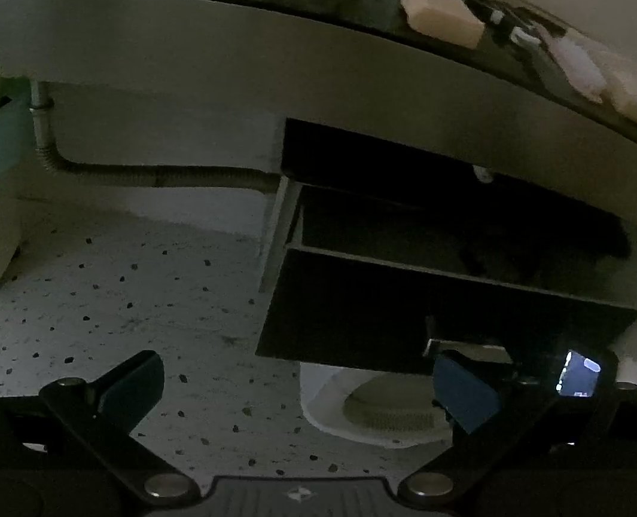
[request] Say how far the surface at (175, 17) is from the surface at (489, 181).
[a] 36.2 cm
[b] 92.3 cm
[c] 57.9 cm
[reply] a
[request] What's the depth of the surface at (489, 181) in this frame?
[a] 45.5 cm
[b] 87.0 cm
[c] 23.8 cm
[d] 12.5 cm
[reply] a
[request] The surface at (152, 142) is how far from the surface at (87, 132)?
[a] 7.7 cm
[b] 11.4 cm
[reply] b
